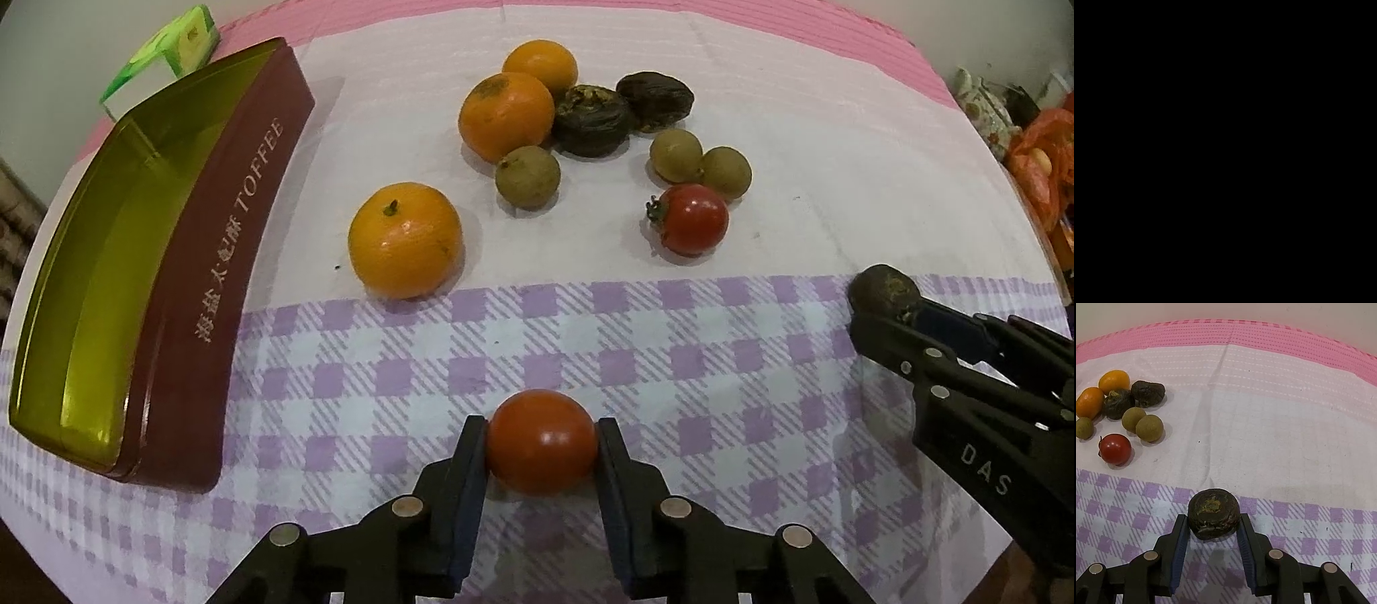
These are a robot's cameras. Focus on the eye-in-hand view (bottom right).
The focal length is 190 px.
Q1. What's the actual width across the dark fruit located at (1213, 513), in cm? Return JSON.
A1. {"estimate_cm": 3.3}

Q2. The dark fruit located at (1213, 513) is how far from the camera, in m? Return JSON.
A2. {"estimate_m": 0.109}

